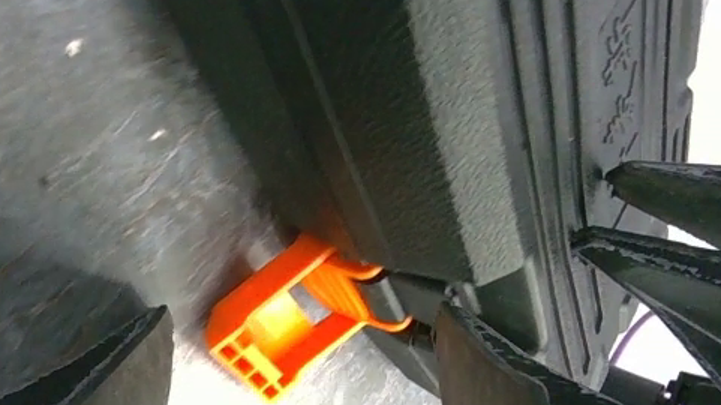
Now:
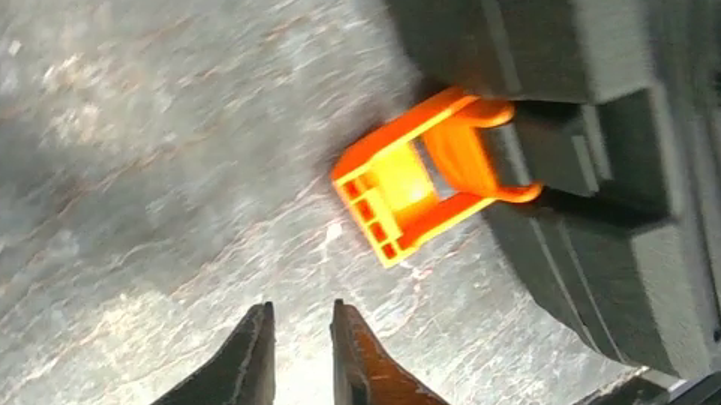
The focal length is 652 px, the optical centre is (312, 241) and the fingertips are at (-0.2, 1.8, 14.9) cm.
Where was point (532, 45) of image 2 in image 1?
[409, 239]
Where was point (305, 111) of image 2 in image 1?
[172, 291]
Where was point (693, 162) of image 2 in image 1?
[555, 301]
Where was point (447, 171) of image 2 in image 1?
[316, 294]
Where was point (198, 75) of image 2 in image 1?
[52, 297]
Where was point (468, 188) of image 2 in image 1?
[340, 311]
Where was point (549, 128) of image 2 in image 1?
[424, 288]
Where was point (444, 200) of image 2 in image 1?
[317, 324]
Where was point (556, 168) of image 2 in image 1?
[431, 313]
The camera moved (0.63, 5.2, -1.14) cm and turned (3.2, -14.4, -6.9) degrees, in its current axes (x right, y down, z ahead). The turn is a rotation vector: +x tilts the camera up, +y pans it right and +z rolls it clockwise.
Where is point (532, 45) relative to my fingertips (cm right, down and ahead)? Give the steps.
In image 1: (409, 239)
Lens distortion: small
With the camera's turn undone = (409, 239) rotated by (-3.2, 14.4, 6.9) degrees = (584, 300)
Disparity in y = 300 - 45 = 255 px
Pixels from centre = 300 - 241 = 59 px
Depth = (focal length * move down - pixels from centre * move ahead) / disparity = (652 * 5.2 - 59 * (-1.14)) / 255 = (3390.4 - (-67.26)) / 255 = 3457.66 / 255 = 13.6 cm
Right of the camera = (x - centre x) * depth / focal length = (532 - 312) * 13.6 / 652 = 4.6 cm
Down from the camera = (y - centre y) * depth / focal length = (45 - 241) * 13.6 / 652 = -4.1 cm
From the fingertips = (right, down, depth) - fingertips = (4.6, -4.1, 13.6) - (-0.2, 1.8, 14.9) = (4.8, -5.9, -1.3) cm
If I closed now, would that point be between the fingertips? no
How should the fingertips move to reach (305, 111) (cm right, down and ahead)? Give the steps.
In image 1: (172, 291)
Lens distortion: small
With the camera's turn undone = (172, 291) rotated by (-3.2, 14.4, 6.9) degrees = (330, 319)
Disparity in y = 319 - 111 = 208 px
Pixels from centre = 319 - 241 = 78 px
Depth = (focal length * move down - pixels from centre * move ahead) / disparity = (652 * 5.2 - 78 * (-1.14)) / 208 = (3390.4 - (-88.92)) / 208 = 3479.32 / 208 = 16.7 cm
Right of the camera = (x - centre x) * depth / focal length = (305 - 312) * 16.7 / 652 = -0.2 cm
Down from the camera = (y - centre y) * depth / focal length = (111 - 241) * 16.7 / 652 = -3.3 cm
From the fingertips = (right, down, depth) - fingertips = (-0.2, -3.3, 16.7) - (-0.2, 1.8, 14.9) = (0.0, -5.1, 1.8) cm
If I closed now, would that point be between the fingertips? no
